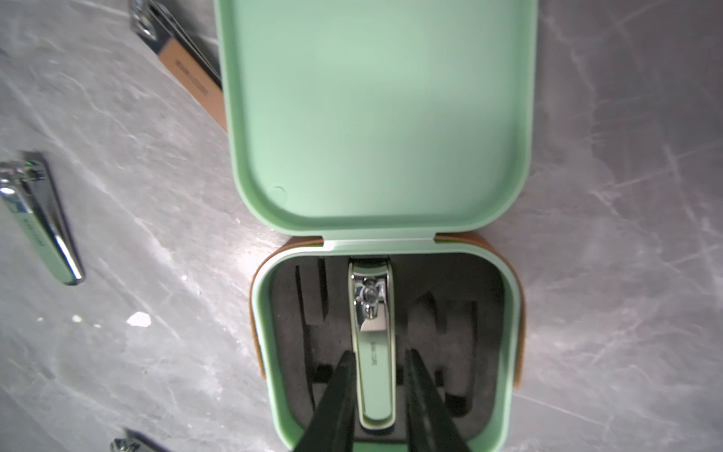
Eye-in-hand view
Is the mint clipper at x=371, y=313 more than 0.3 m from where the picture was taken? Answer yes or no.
no

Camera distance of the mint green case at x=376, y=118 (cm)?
9.1 cm

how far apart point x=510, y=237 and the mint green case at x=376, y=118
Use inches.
3.0 in

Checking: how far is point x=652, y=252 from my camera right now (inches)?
4.3 in

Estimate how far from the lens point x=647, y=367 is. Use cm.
12.4 cm

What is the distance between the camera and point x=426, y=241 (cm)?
9.9 cm

